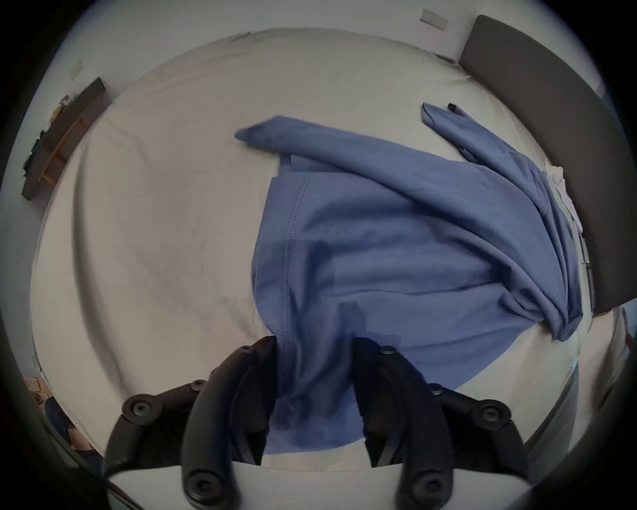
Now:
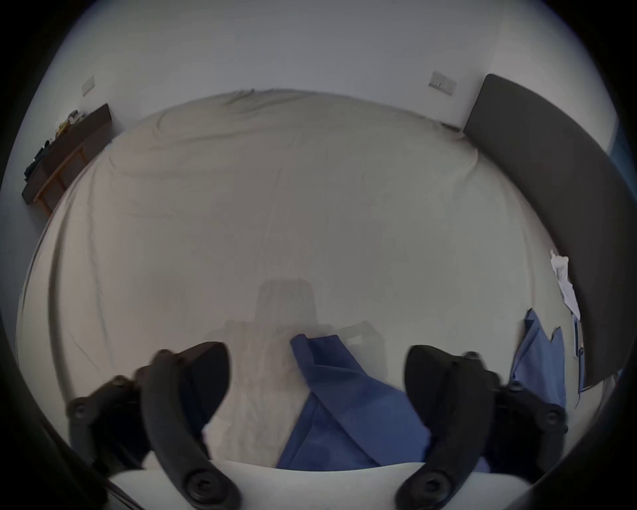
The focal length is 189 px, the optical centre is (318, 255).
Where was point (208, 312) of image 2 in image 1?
[258, 106]
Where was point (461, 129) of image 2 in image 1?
[456, 61]
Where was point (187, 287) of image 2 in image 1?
[238, 102]
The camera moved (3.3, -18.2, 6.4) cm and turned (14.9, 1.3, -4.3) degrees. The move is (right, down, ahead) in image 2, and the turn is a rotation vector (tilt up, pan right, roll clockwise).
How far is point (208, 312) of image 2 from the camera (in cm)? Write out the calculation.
Match in image 1: (258, 106)
Lens distortion: too large to triangulate
Depth ≈ 14.5 cm
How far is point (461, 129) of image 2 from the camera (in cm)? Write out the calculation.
Match in image 1: (456, 61)
Lens distortion: too large to triangulate
Depth ≈ 78.2 cm
